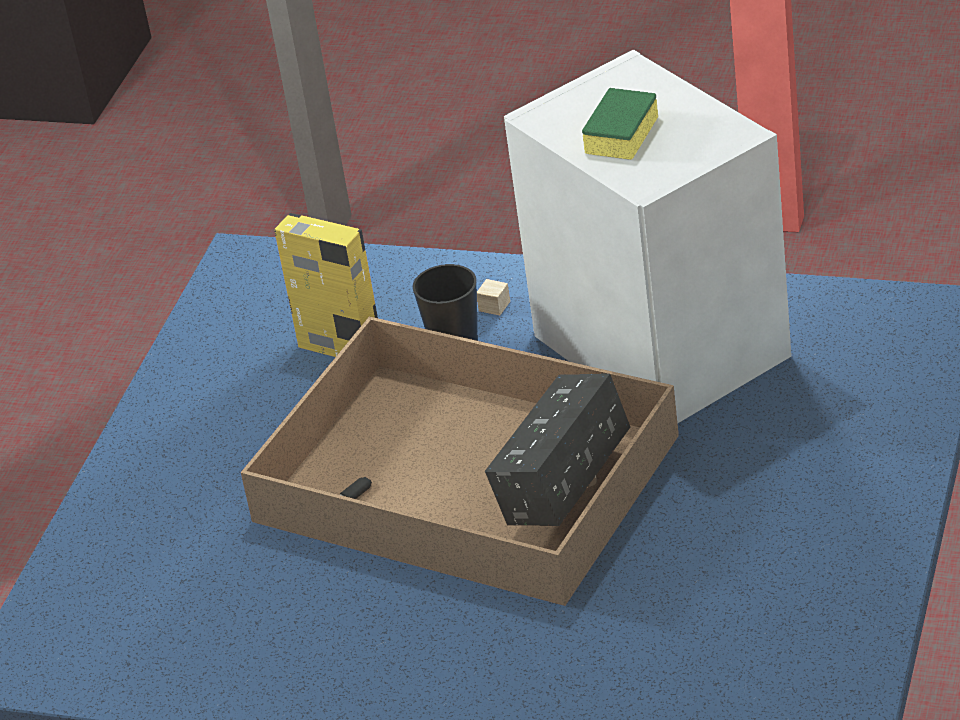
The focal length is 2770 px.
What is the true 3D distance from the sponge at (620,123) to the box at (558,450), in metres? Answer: 0.37
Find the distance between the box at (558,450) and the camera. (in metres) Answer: 3.03
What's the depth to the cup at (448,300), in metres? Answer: 3.35
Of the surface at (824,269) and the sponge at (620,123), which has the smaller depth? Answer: sponge at (620,123)
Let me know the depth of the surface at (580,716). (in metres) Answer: 2.87
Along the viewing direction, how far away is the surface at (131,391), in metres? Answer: 3.39
